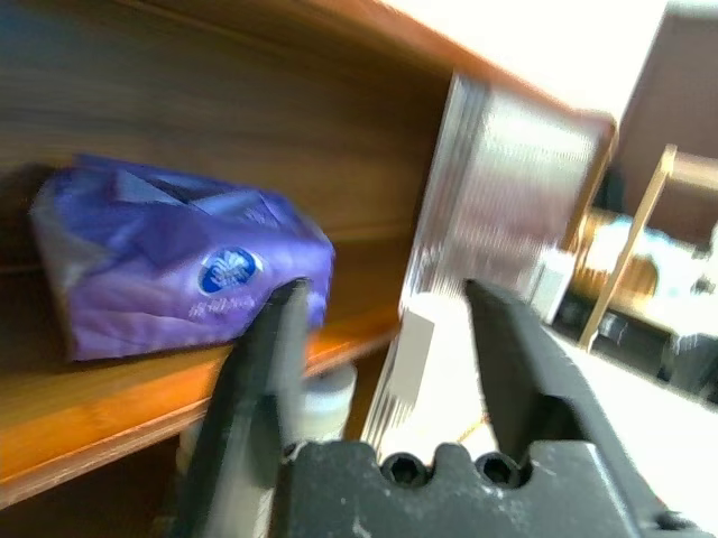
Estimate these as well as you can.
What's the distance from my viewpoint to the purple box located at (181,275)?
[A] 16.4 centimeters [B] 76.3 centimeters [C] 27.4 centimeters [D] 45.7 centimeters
A
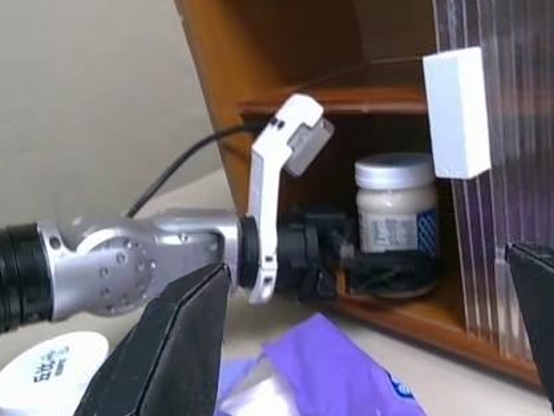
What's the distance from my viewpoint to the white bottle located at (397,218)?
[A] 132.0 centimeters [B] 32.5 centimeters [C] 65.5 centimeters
B
